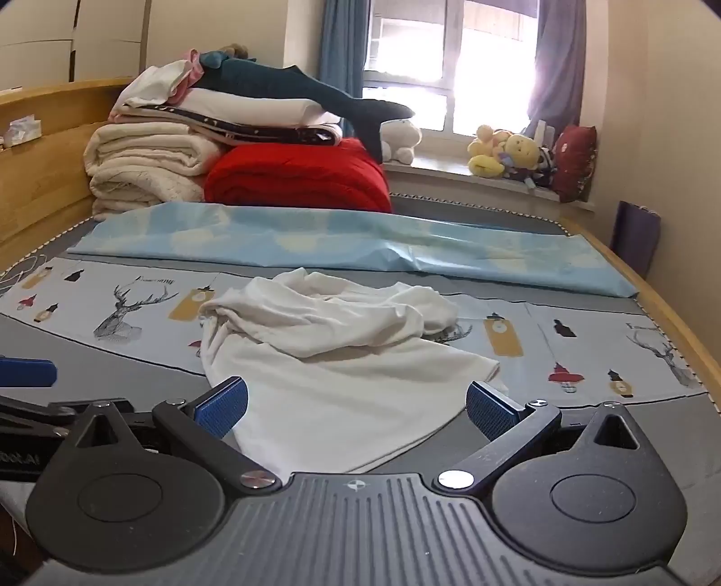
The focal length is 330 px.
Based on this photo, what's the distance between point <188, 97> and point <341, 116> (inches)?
It comes to 22.3 inches.

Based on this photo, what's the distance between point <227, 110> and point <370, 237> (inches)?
It comes to 25.6 inches.

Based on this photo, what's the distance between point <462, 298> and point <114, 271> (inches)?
It comes to 34.5 inches.

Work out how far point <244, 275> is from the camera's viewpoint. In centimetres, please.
Around 75.4 centimetres.

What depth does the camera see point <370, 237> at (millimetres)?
Point <370, 237> sits about 908 millimetres away.

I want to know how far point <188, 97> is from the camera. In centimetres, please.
Around 93.3 centimetres.

